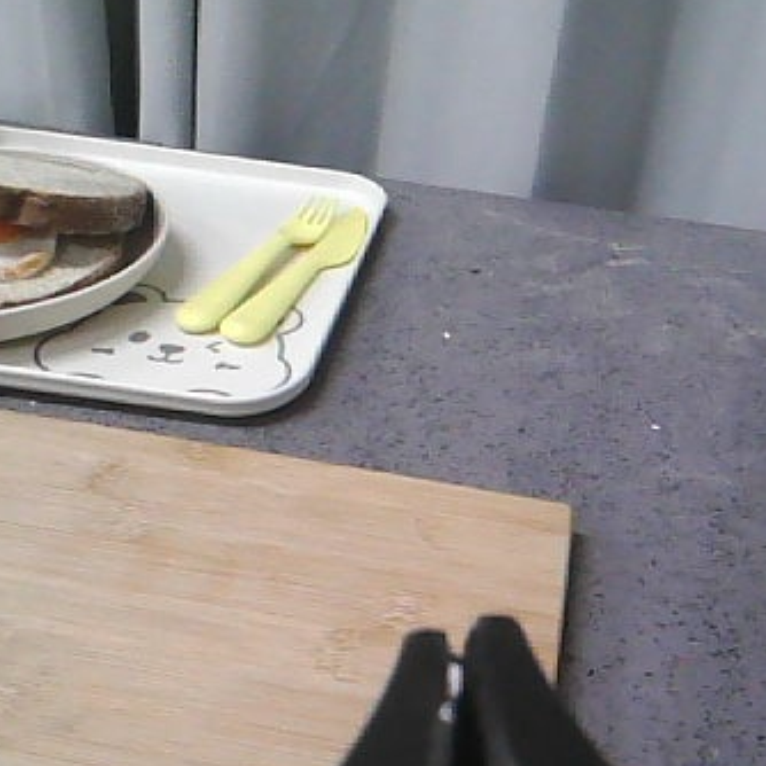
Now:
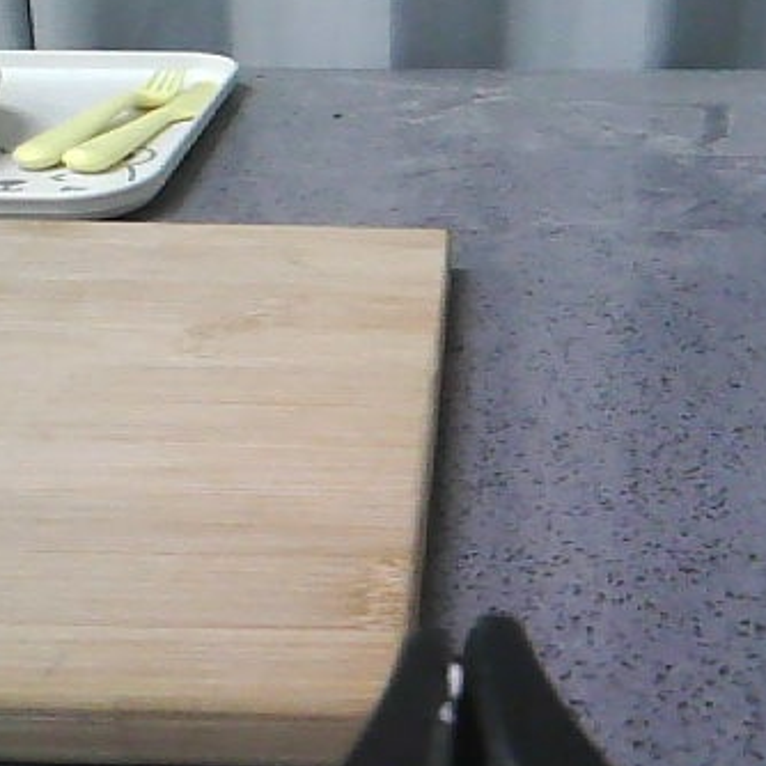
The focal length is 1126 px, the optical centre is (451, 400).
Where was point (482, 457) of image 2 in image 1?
out of view
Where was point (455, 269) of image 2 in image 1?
[574, 533]
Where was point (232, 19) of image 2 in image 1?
[385, 112]
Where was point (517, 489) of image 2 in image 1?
out of view
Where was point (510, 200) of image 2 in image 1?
[633, 431]
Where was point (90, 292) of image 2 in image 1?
[243, 562]
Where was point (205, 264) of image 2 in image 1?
[347, 534]
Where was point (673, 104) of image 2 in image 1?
out of view
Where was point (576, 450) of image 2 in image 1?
out of view
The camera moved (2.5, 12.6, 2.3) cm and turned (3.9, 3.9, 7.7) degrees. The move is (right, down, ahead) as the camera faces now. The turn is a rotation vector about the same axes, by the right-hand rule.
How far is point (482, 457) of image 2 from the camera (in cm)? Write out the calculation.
Same point in image 1: out of view, so can't triangulate
Depth ~ 29.9 cm
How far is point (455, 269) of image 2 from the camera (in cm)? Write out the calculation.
Same point in image 1: (574, 533)
Lens distortion: small
Corrected for the turn = (574, 533) rotated by (-3.9, -3.9, -7.7) degrees = (520, 598)
Disparity in y = 598 - 269 = 329 px
Pixels from centre = 598 - 400 = 198 px
Depth = (focal length * move down - pixels from centre * move ahead) / disparity = (1126 * 12.6 - 198 * 2.3) / 329 = (14187.6 - 455.4) / 329 = 13732.2 / 329 = 41.7 cm
